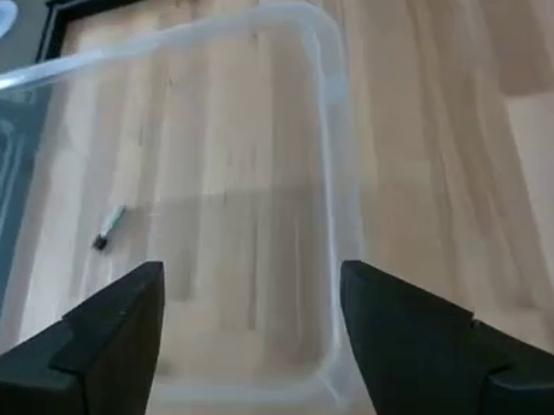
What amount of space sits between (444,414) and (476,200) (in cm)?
26.3

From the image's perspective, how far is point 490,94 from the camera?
0.339m

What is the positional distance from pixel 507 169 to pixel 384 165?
0.248ft

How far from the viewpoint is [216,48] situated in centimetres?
42.6

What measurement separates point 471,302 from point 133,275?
0.810ft

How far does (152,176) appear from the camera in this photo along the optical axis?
386mm

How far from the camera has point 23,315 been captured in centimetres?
36.3

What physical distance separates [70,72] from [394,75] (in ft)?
1.071

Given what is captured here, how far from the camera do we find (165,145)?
39.5 centimetres

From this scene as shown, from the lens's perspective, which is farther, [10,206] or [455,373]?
[10,206]

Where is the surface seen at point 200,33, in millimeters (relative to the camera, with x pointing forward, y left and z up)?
(436, 75, 169)

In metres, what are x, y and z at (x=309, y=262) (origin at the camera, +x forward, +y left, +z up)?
(0.323, -0.021, -0.038)

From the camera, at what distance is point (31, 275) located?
0.377m

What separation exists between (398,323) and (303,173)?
0.271 m

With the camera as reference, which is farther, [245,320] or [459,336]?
[245,320]

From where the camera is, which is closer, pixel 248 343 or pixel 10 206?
pixel 248 343

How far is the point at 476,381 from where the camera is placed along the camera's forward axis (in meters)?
0.065

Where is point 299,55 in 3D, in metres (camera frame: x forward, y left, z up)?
(0.397, -0.018, 0.130)

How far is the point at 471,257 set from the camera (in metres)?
0.299

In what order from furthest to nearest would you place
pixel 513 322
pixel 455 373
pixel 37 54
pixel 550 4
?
1. pixel 37 54
2. pixel 550 4
3. pixel 513 322
4. pixel 455 373

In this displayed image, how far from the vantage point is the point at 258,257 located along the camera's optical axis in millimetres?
333

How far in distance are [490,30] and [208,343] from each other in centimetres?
30.8

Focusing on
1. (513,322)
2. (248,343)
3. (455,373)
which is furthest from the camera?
(248,343)
